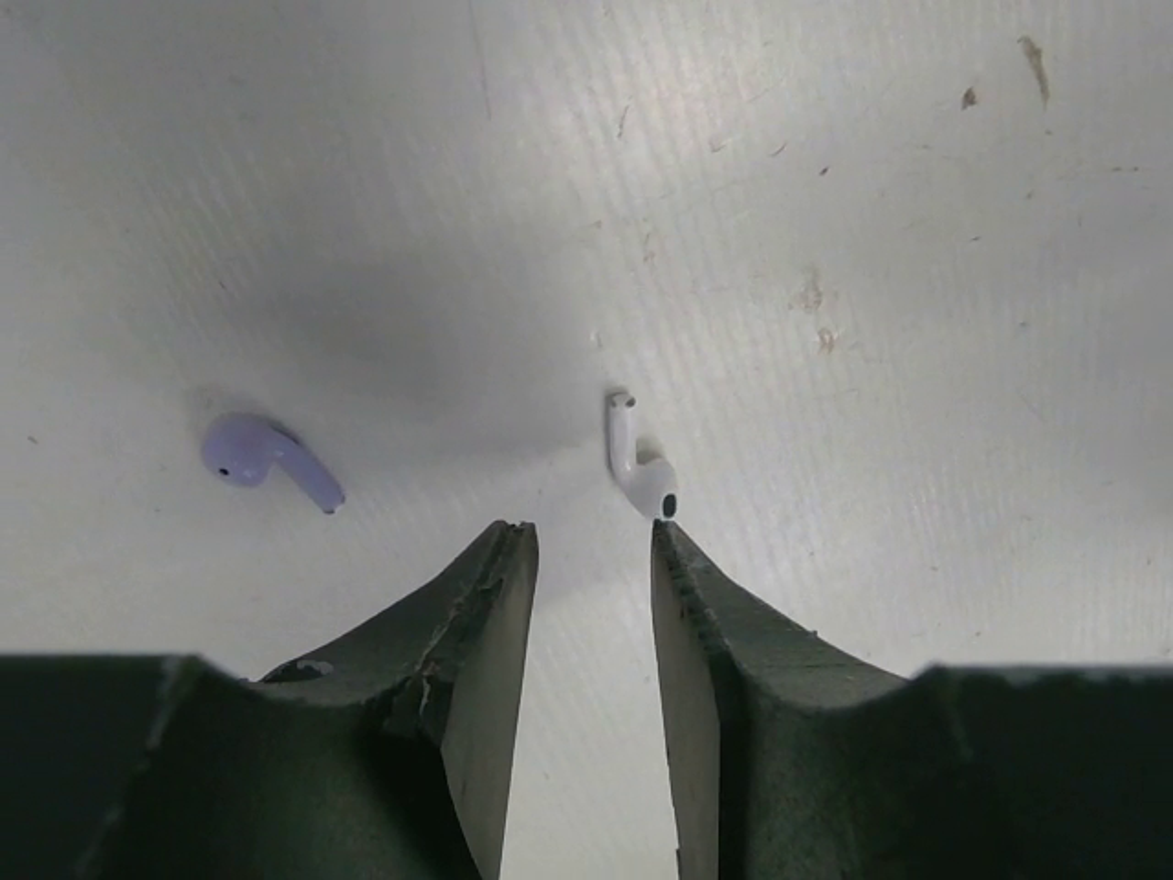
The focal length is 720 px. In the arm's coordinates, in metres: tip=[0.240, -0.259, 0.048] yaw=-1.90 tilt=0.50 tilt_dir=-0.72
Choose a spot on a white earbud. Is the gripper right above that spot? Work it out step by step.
White earbud: at (649, 484)
Where the gripper would land: (561, 465)
Gap right in the image ~ 0.022 m
Gap up in the image ~ -0.006 m
Image right, in the arm's axes = (cos(yaw), sin(yaw)) = (cos(-1.90), sin(-1.90)) = (-0.323, -0.946)
Image up, in the arm's axes = (-sin(yaw), cos(yaw)) = (0.946, -0.323)
Move = gap right * image right + gap up * image up = 0.022 * (-0.323, -0.946) + (-0.006) * (0.946, -0.323) = (-0.013, -0.019) m
Goal = tip + move = (0.240, -0.259) + (-0.013, -0.019) = (0.227, -0.278) m
Length of the move = sqrt((-0.013)**2 + (-0.019)**2) = 0.023 m
Lined up (within 0.02 m)? 0.023 >= 0.02, so no
